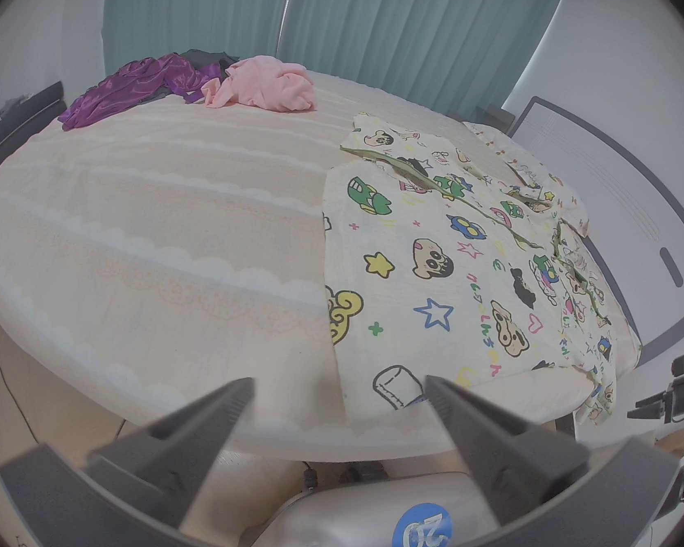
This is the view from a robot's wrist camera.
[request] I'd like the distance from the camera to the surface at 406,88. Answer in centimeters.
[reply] 114.3
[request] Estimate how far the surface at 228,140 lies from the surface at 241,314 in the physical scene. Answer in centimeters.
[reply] 22.3
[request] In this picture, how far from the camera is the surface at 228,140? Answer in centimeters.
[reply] 20.7
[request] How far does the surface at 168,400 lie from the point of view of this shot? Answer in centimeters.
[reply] 7.1
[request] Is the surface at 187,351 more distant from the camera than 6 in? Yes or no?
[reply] no
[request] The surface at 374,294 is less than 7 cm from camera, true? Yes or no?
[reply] no
